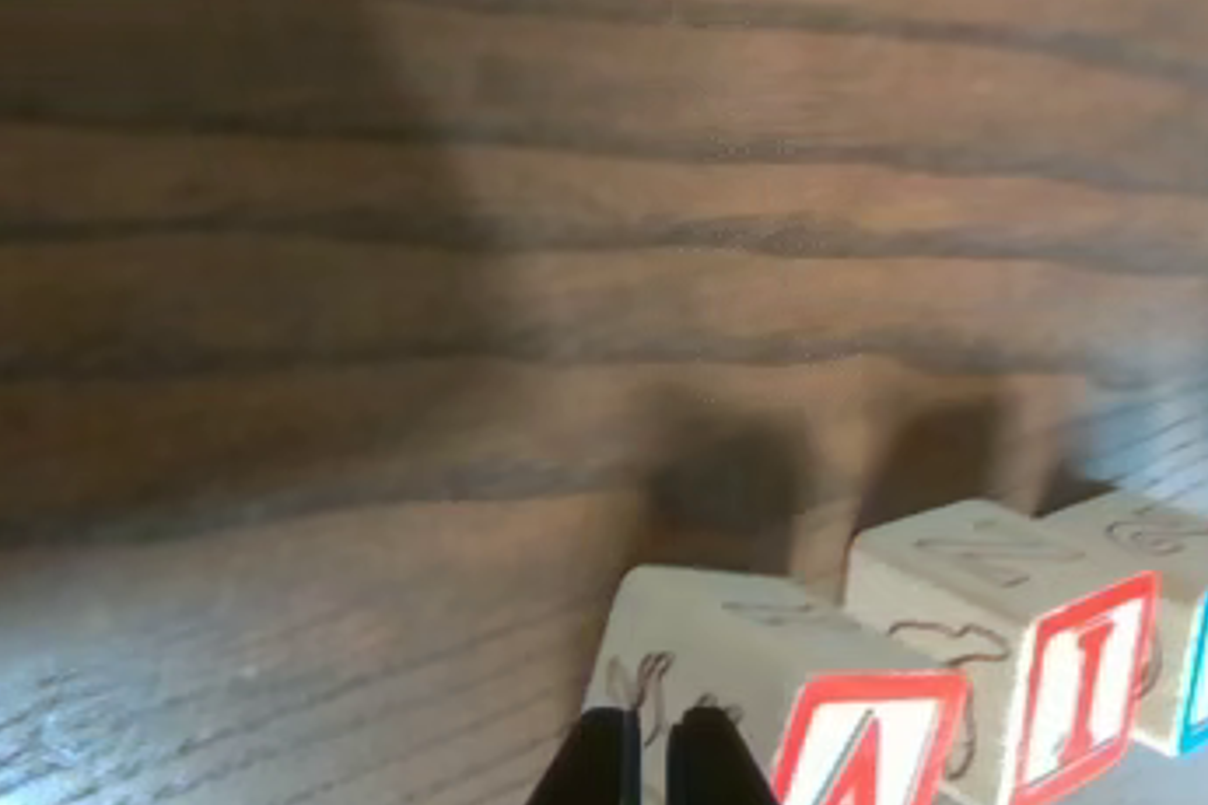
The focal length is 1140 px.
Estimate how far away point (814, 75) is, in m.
0.134
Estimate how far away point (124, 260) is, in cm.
9.2
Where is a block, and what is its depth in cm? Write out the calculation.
Location: (1013, 600)
Edge pixels: (952, 506), (1103, 771)
Apparent size = √((1103 − 952)² + (771 − 506)²) = 305 px
True size ≈ 4.1 cm
Depth = focal length × true size ÷ apparent size = 1140 × 4.1 ÷ 305 = 15.3 cm
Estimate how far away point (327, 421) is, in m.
0.106
